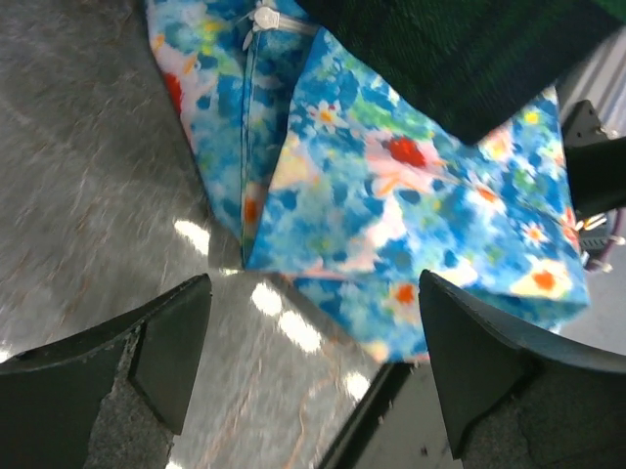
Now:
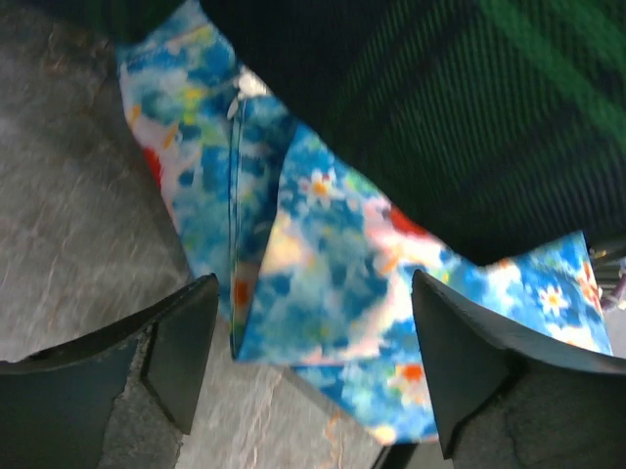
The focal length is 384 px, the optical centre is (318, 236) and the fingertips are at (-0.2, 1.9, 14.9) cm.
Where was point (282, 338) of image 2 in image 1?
[288, 248]
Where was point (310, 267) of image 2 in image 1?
[315, 185]
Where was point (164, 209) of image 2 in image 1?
[183, 132]
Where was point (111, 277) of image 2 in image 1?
[135, 191]
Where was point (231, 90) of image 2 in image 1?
[246, 23]
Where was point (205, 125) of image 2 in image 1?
[222, 56]
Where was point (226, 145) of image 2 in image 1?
[240, 75]
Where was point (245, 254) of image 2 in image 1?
[254, 176]
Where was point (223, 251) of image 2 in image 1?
[235, 172]
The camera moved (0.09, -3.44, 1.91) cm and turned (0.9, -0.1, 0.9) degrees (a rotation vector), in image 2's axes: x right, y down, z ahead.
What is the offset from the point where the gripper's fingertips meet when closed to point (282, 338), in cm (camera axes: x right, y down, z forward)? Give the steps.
In image 1: (288, 248)
Lens distortion: small
Without the rotation = (288, 248) rotated by (-0.9, 0.1, -0.9) degrees = (289, 255)
Shift in y = 255 - 338 = -83 px
Pixels from centre = 255 - 236 = 19 px
Depth = (focal length × move down - pixels from centre × move ahead) / shift = (384 × (-3.44) - 19 × 1.91) / (-83) = (-1320.96 - 36.29) / (-83) = -1357.25 / (-83) = 16.4 cm
Right of the camera = (x - centre x) × depth / focal length = (282 - 318) × 16.4 / 384 = -1.5 cm
Down from the camera = (y - centre y) × depth / focal length = (338 - 236) × 16.4 / 384 = 4.4 cm
From the fingertips = (right, down, depth) - fingertips = (-1.5, 4.4, 16.4) - (-0.2, 1.9, 14.9) = (-1.3, 2.5, 1.5) cm
Would the fingertips close on that exact spot? no
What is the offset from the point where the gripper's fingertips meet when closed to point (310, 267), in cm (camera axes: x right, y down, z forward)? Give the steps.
In image 1: (315, 185)
Lens distortion: small
Without the rotation = (315, 185) rotated by (-0.9, 0.1, -0.9) degrees = (315, 191)
Shift in y = 191 - 267 = -76 px
Pixels from centre = 191 - 236 = -45 px
Depth = (focal length × move down - pixels from centre × move ahead) / shift = (384 × (-3.44) - (-45) × 1.91) / (-76) = (-1320.96 - (-85.95)) / (-76) = -1235.01 / (-76) = 16.3 cm
Right of the camera = (x - centre x) × depth / focal length = (310 - 318) × 16.3 / 384 = -0.3 cm
Down from the camera = (y - centre y) × depth / focal length = (267 - 236) × 16.3 / 384 = 1.3 cm
From the fingertips = (right, down, depth) - fingertips = (-0.3, 1.3, 16.3) - (-0.2, 1.9, 14.9) = (-0.1, -0.6, 1.4) cm
Would the fingertips close on that exact spot? maybe
